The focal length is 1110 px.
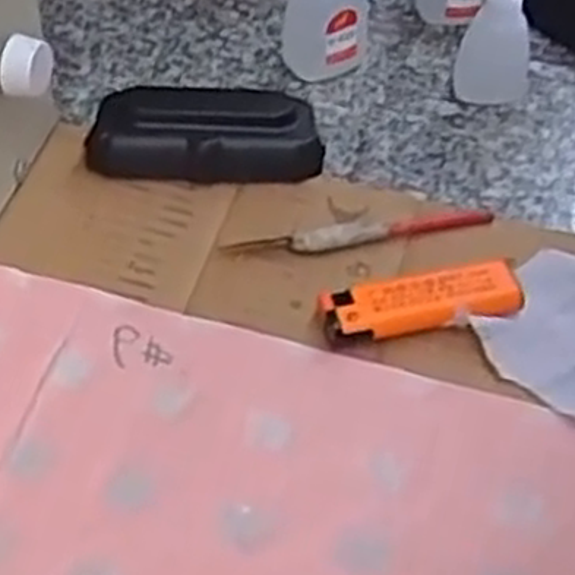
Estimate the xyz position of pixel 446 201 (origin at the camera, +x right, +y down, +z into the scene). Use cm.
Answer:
(7.1, -3.9, 50.5)

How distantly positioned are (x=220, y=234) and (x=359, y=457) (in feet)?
0.390

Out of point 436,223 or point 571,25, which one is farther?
point 571,25

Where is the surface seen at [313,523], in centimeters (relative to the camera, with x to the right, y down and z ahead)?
(0.8, 8.1, 40.1)

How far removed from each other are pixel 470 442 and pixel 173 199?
0.553 feet

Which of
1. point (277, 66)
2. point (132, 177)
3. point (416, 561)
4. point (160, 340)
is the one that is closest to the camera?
point (416, 561)

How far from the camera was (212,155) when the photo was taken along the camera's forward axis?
19.59 inches

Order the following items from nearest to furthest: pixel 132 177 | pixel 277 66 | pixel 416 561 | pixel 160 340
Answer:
pixel 416 561, pixel 160 340, pixel 132 177, pixel 277 66

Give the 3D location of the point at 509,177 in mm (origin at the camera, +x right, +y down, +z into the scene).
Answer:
(103, -52, 522)

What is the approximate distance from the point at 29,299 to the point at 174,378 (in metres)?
0.072

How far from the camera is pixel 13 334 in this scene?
44.5 cm

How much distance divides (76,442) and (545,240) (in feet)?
0.716

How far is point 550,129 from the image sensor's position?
54.5 centimetres

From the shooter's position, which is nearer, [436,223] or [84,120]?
[436,223]

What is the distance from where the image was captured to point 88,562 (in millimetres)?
386

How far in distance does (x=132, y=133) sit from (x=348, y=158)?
105mm

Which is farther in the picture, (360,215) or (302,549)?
(360,215)

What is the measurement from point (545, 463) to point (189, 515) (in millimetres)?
128

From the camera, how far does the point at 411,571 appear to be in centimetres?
39.0

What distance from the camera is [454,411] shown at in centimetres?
43.0

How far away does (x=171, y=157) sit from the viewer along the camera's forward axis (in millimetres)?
498

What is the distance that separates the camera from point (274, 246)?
0.477 meters

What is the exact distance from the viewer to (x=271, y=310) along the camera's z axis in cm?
45.9
